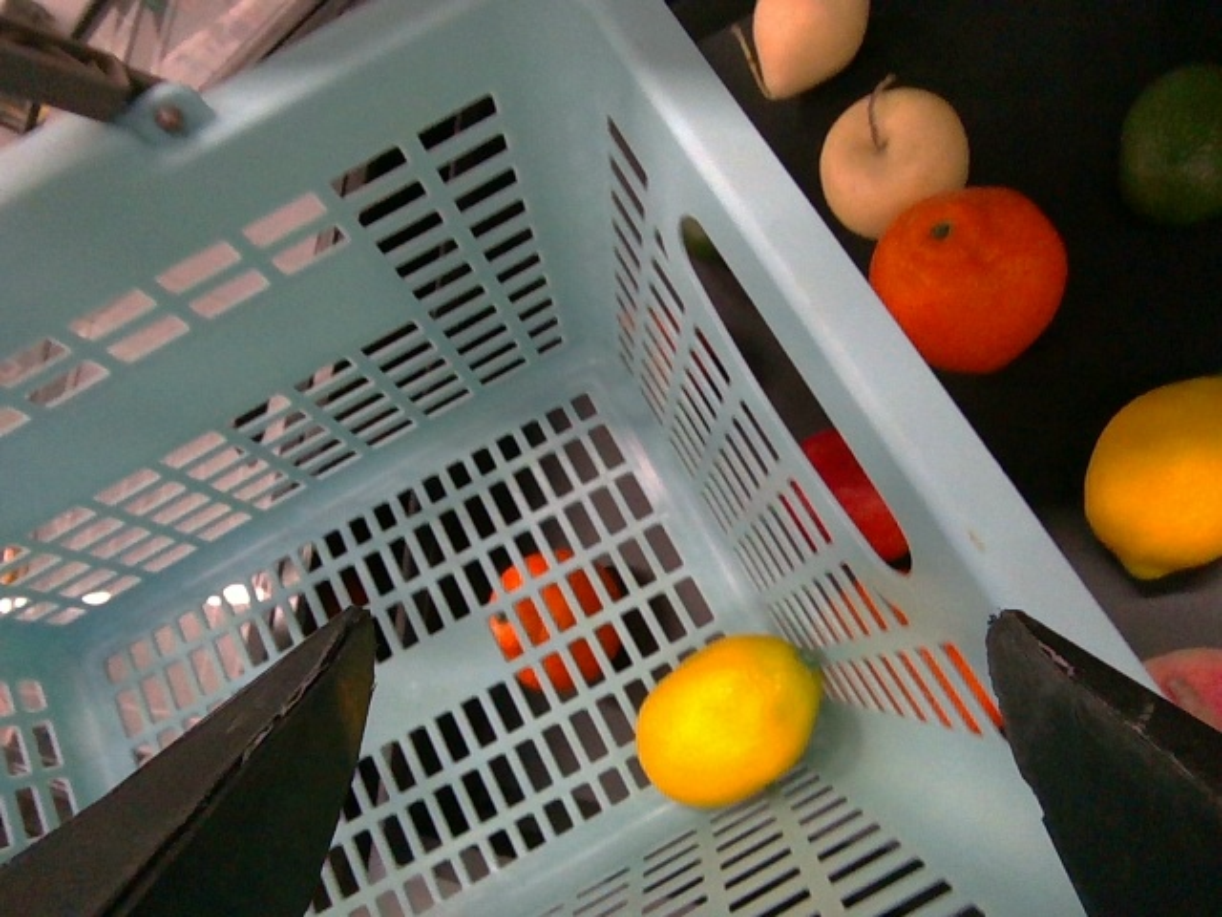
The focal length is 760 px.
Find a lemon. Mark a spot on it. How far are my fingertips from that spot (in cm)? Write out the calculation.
Where the fingertips would meet: pixel (671, 638), depth ≈ 10.0 cm
Lemon: pixel (730, 717), depth ≈ 28.1 cm
Ahead = object depth - fingertip depth = 28.1 - 10.0 = 18.1 cm
Right of the fingertips ≈ 3.6 cm
Down from the fingertips ≈ 7.0 cm
Distance = √(ahead² + right² + down²) = √(18.1² + 3.6² + 7.0²) = 19.7 cm
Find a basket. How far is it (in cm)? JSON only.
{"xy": [860, 325], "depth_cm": 15.8}
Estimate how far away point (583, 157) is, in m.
0.236
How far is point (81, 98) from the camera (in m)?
0.164
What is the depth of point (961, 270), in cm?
35.1
